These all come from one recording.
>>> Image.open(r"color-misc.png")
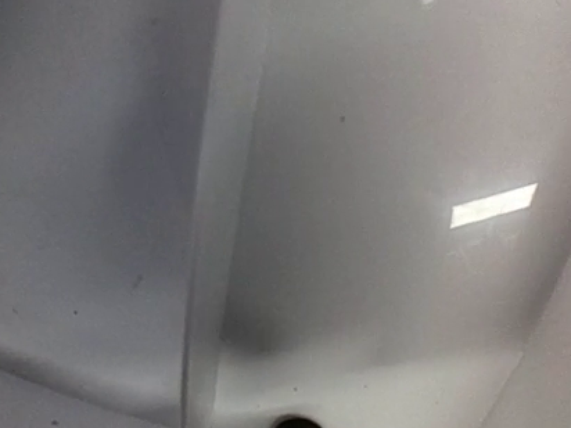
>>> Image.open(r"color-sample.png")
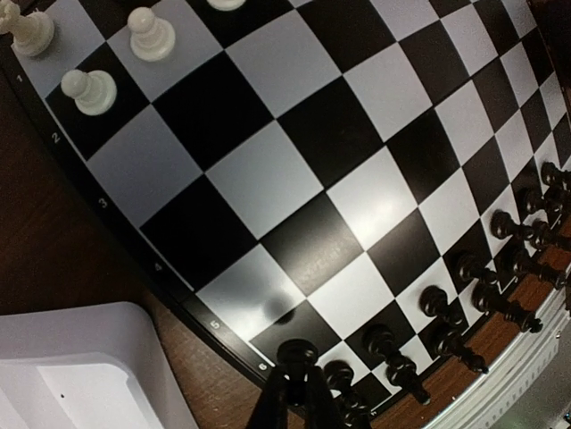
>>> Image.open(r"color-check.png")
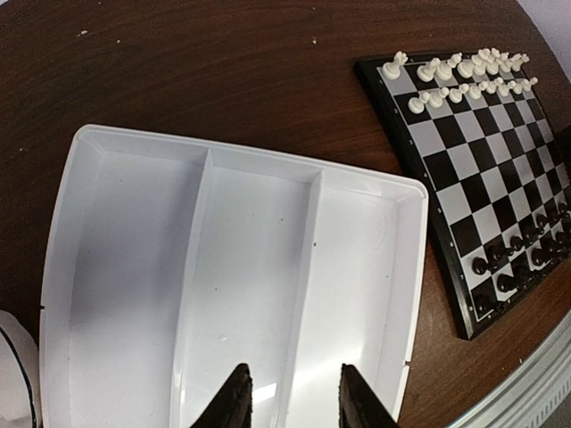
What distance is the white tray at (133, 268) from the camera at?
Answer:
205 millimeters.
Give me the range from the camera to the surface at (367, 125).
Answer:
257 millimeters.
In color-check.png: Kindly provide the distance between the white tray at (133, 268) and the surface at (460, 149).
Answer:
305 millimeters.
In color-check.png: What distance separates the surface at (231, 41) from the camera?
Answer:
248 millimeters.
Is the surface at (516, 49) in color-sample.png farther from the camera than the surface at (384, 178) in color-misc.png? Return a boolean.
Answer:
True
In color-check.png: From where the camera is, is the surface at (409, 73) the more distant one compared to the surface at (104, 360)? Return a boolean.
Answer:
True
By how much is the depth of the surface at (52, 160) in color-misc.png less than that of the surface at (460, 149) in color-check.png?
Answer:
151 millimeters.
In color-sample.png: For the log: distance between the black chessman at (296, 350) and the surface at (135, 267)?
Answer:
67 millimeters.
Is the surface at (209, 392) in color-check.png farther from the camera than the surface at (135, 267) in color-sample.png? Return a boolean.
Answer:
True
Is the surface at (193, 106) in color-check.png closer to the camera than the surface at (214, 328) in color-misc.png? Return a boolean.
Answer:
False
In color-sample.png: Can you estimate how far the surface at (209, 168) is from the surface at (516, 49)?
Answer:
181 millimeters.
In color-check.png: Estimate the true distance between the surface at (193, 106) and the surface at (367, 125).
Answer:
154 millimeters.
